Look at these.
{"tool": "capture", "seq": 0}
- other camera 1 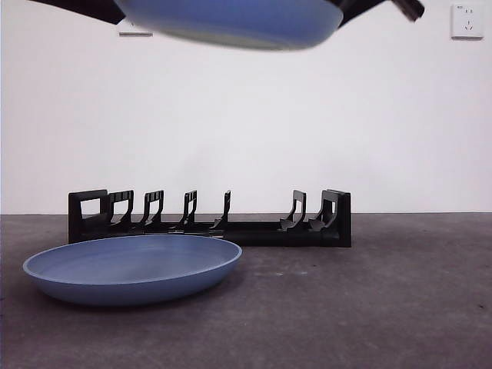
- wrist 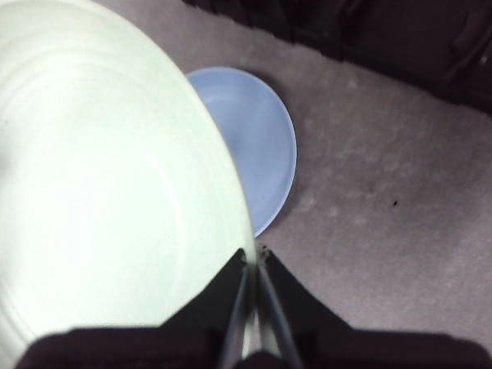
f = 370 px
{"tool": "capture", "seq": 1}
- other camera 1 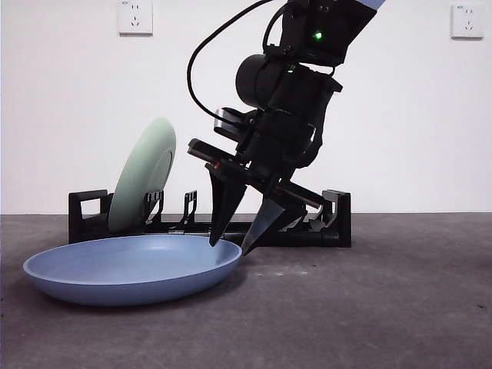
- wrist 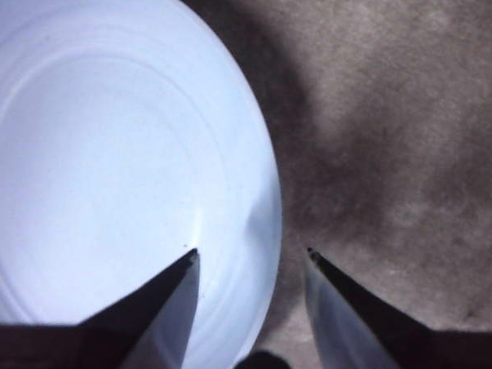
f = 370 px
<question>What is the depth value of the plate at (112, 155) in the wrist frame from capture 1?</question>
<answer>Close to 17.5 cm.</answer>
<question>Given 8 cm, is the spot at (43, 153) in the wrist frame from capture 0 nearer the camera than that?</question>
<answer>nope</answer>
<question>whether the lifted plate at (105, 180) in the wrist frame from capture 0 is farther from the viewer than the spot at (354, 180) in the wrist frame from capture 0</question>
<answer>nope</answer>
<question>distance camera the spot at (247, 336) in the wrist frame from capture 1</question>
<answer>That's 13.6 cm.</answer>
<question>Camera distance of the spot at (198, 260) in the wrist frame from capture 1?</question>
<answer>It's about 12.4 cm away.</answer>
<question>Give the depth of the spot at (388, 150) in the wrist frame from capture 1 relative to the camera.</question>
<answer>The spot at (388, 150) in the wrist frame from capture 1 sits about 13.6 cm away.</answer>
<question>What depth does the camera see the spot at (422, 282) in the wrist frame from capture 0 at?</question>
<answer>About 31.3 cm from the camera.</answer>
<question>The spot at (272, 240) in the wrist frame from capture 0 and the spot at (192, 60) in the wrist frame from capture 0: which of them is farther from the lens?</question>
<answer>the spot at (192, 60) in the wrist frame from capture 0</answer>
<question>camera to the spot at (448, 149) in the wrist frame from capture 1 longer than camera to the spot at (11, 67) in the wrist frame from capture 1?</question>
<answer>nope</answer>
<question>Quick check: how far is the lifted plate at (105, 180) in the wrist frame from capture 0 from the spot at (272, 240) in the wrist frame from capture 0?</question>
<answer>22.6 cm</answer>
